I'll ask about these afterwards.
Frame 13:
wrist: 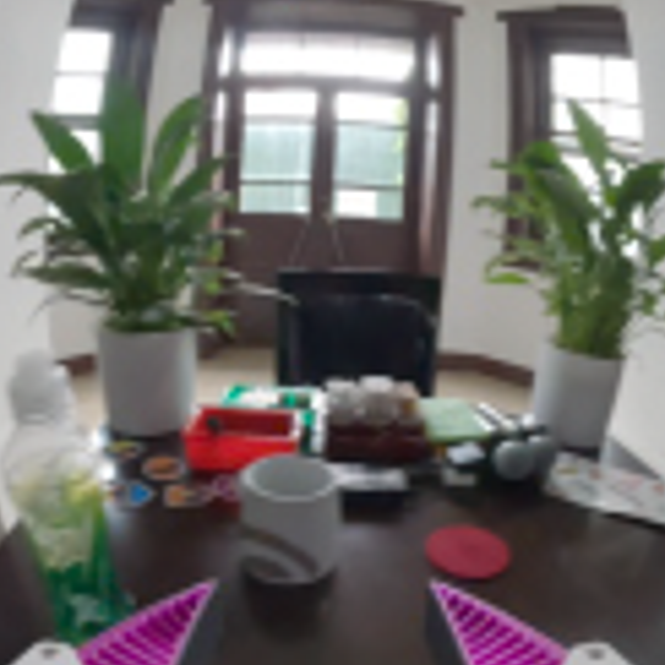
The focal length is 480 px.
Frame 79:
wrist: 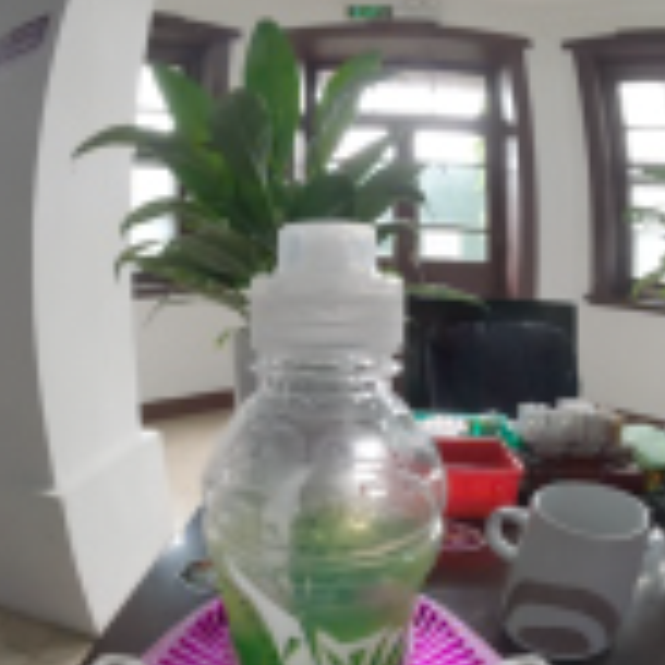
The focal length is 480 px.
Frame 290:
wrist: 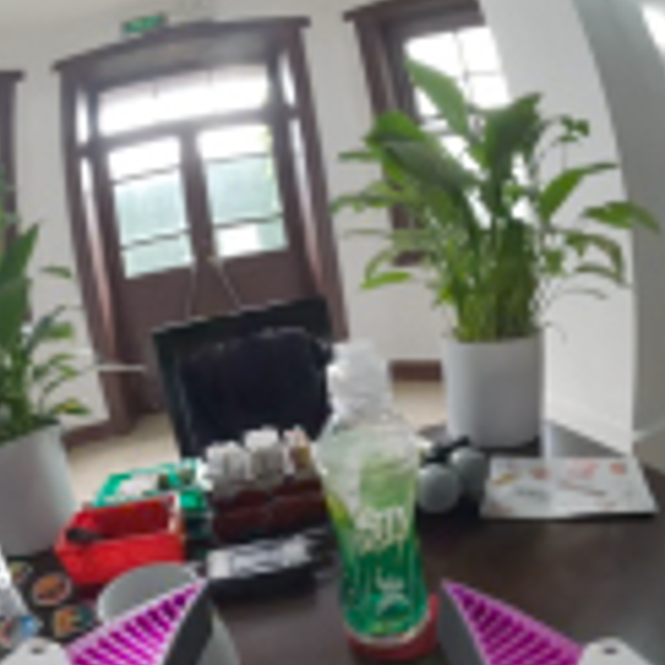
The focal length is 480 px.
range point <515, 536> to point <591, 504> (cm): 11
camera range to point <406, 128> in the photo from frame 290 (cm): 63
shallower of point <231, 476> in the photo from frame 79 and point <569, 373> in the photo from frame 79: point <231, 476> in the photo from frame 79
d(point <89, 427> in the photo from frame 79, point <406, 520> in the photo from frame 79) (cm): 126
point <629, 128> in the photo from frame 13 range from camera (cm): 293
